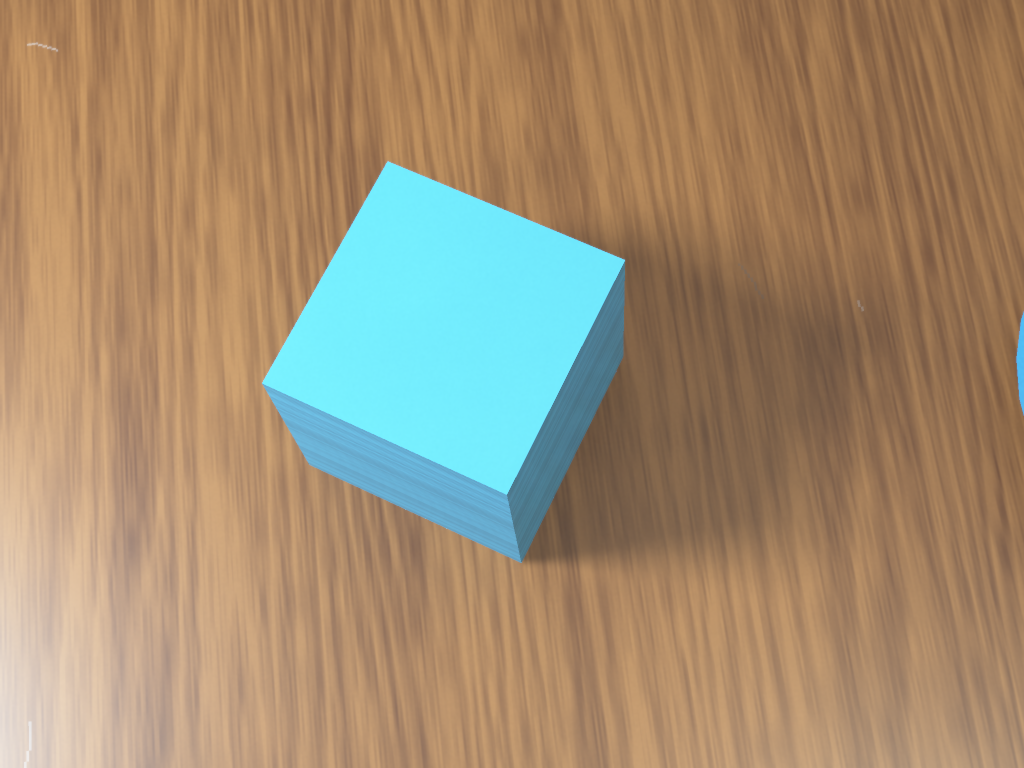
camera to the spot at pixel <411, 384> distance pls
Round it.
30 centimetres
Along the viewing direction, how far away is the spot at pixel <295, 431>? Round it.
32 centimetres
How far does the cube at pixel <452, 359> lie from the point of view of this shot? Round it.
30 centimetres
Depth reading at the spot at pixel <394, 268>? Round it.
30 centimetres
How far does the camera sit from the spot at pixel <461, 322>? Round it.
30 centimetres
